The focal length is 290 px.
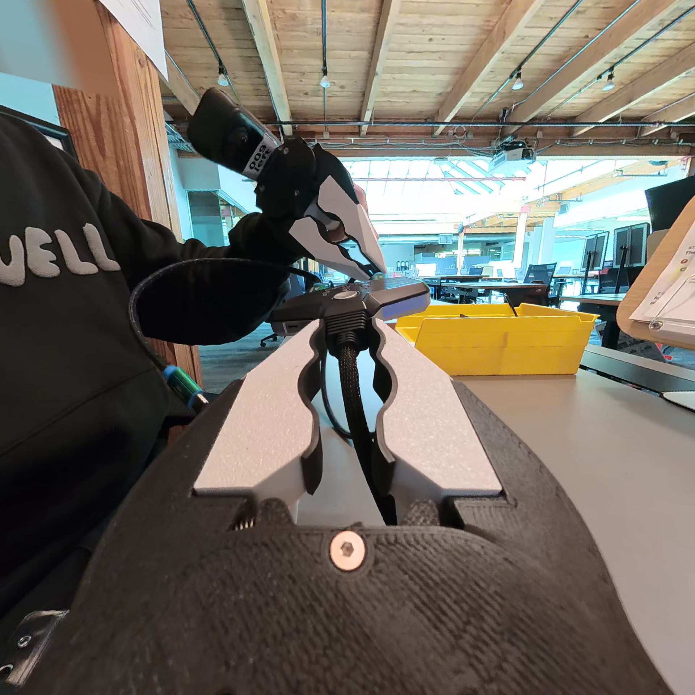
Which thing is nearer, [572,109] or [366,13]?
[366,13]

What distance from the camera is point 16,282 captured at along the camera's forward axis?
0.236m

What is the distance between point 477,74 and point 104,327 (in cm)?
492.8

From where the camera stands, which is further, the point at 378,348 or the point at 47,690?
the point at 378,348

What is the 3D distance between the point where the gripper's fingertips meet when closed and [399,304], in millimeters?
35

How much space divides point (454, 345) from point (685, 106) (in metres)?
7.389

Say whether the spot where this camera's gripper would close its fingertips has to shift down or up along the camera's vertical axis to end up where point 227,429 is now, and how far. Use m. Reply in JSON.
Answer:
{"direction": "down", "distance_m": 0.036}

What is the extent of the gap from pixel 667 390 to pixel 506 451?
55.6cm

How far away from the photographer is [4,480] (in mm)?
191

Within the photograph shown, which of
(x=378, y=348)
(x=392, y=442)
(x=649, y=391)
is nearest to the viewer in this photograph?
(x=392, y=442)

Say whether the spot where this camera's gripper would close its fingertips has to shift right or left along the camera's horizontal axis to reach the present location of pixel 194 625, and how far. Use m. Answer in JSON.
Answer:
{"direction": "left", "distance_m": 0.022}

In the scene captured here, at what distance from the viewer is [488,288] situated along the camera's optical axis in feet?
10.724

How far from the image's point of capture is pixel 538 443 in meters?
0.299

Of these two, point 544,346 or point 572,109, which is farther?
point 572,109

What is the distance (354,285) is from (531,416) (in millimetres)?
305

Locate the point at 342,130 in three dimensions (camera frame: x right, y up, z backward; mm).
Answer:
(-75, 3612, -4854)

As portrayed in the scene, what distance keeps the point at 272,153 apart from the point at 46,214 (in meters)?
0.225

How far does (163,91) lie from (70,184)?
17.151 feet

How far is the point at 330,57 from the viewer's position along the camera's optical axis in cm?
345.3

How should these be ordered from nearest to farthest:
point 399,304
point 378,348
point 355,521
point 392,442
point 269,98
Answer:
1. point 392,442
2. point 378,348
3. point 399,304
4. point 355,521
5. point 269,98

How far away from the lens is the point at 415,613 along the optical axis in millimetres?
43

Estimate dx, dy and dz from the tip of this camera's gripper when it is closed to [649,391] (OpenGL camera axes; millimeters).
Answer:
(447, -80, -279)

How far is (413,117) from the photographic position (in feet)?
15.772

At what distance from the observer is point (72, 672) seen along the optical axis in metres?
0.040

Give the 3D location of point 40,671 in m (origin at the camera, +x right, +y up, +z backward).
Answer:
(-0.043, -0.045, -0.041)

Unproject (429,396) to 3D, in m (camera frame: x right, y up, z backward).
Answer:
(0.024, -0.015, -0.087)

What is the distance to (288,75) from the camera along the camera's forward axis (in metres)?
3.750
